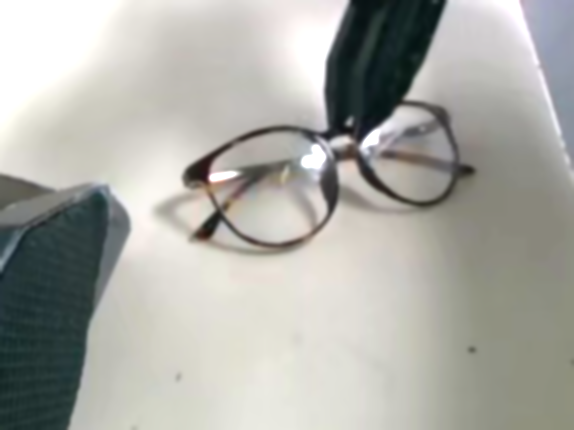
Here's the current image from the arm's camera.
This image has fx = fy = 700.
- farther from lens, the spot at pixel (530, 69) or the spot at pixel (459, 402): The spot at pixel (530, 69)
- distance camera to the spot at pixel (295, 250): 261 mm
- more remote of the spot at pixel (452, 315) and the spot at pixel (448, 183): The spot at pixel (448, 183)
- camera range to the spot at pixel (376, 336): 240 mm
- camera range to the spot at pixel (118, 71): 326 mm
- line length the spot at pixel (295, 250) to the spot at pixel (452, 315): 61 mm
